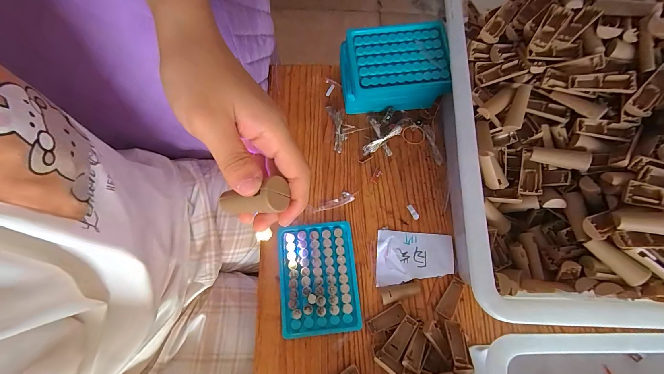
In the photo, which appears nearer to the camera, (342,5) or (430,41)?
(430,41)

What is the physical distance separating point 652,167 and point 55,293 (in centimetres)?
51.7

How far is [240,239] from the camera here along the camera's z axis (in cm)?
43.6

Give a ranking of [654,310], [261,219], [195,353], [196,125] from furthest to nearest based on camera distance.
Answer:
[195,353]
[654,310]
[261,219]
[196,125]

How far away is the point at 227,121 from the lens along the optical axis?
0.545ft

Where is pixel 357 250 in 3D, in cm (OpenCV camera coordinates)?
(3.4, 8.3, 38.9)

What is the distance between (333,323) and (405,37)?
0.38 m

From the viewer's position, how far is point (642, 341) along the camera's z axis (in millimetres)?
257

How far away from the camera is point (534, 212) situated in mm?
322

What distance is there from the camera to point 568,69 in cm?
29.5

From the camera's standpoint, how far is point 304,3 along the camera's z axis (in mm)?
1167

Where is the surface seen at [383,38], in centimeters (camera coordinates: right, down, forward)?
(6.8, -19.5, 38.9)

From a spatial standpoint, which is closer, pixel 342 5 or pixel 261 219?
pixel 261 219

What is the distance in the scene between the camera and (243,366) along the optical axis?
378 mm

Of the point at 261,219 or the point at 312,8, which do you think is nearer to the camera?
the point at 261,219

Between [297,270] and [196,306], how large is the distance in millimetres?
147

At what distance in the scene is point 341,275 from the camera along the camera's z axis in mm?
370

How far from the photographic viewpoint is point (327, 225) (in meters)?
0.39

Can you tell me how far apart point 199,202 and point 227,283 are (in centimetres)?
12.7

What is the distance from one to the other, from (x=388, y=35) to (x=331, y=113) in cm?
12.8

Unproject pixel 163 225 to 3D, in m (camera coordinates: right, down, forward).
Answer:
(-0.207, 0.048, 0.362)

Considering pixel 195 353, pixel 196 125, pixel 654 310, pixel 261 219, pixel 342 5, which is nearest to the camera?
pixel 196 125

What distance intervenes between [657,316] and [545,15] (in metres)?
0.29
